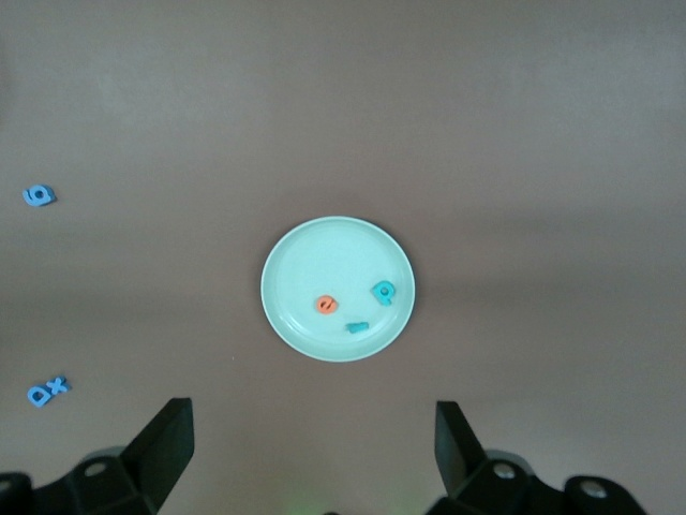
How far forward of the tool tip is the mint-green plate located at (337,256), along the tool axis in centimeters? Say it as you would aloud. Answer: Thirty-nine centimetres.
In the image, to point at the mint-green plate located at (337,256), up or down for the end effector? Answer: Up.
